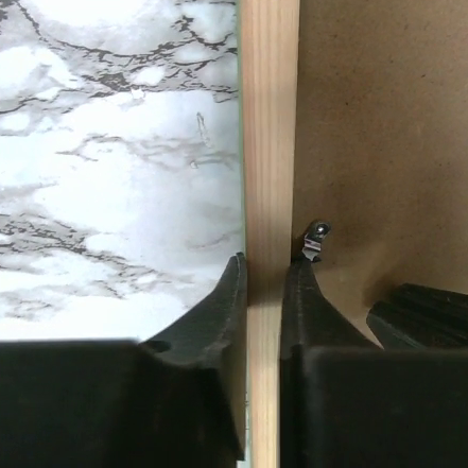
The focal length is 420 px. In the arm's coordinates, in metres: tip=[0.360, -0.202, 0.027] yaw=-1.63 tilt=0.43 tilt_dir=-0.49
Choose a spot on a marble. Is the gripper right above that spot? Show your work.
Marble: at (97, 196)
Spot straight below the gripper: (274, 270)
Gap right in the image ≈ -0.057 m
Gap up in the image ≈ 0.029 m
Image right, in the arm's axes = (cos(yaw), sin(yaw)) = (cos(-1.63), sin(-1.63)) = (-0.059, -0.998)
Image up, in the arm's axes = (-sin(yaw), cos(yaw)) = (0.998, -0.059)
Move = gap right × image right + gap up × image up = -0.057 × (-0.059, -0.998) + 0.029 × (0.998, -0.059) = (0.032, 0.055) m
New position = tip + move = (0.360, -0.202) + (0.032, 0.055) = (0.392, -0.147) m
Length of the move = √(0.032² + 0.055²) = 0.064 m
Lined up (within 0.02 m)? 0.064 ≥ 0.02, so no
